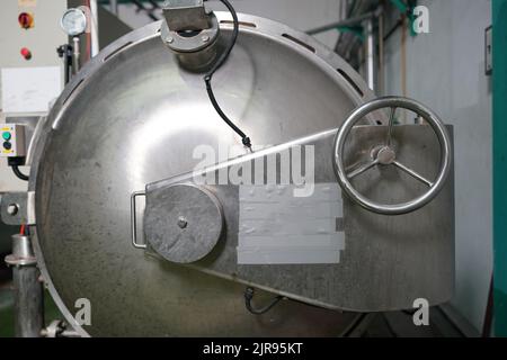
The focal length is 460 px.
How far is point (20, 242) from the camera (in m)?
1.89
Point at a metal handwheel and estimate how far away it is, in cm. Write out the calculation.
Location: (391, 155)
Edges: (347, 195), (436, 116)
Size in pixels = sqrt((436 - 347)^2 + (195 - 116)^2) = 119 px
Real size ≈ 35.6 cm
Depth = focal length * real size / size in pixels = 460 * 35.6 / 119 = 137.6 cm
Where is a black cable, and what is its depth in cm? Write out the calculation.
Location: (258, 309)
Edges: (245, 299), (274, 305)
Size in pixels = sqrt((274 - 245)^2 + (305 - 299)^2) = 30 px
Real size ≈ 10.1 cm
Depth = focal length * real size / size in pixels = 460 * 10.1 / 30 = 154.9 cm
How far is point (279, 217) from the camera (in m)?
1.49
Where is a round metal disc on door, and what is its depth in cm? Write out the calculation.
Location: (183, 223)
Edges: (144, 230), (222, 215)
Size in pixels = sqrt((222 - 144)^2 + (230 - 215)^2) = 79 px
Real size ≈ 25.1 cm
Depth = focal length * real size / size in pixels = 460 * 25.1 / 79 = 146.2 cm
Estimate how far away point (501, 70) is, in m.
1.89
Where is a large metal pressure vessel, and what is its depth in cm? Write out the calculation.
Location: (158, 144)
Edges: (70, 316), (276, 23)
Size in pixels = sqrt((276 - 70)^2 + (316 - 23)^2) = 358 px
Real size ≈ 127.0 cm
Depth = focal length * real size / size in pixels = 460 * 127.0 / 358 = 163.2 cm
